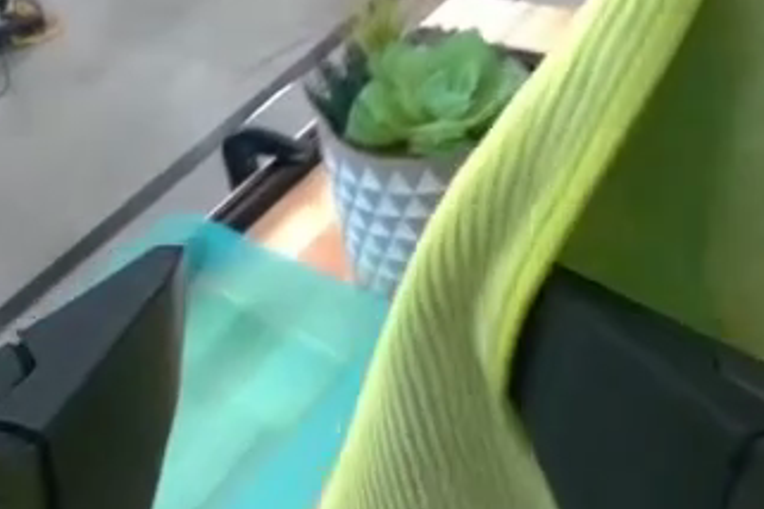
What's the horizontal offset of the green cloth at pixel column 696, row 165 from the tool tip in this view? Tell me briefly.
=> Looks like 1.5 inches to the right.
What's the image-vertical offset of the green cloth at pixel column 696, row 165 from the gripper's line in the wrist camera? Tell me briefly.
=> Move 0.9 inches up.
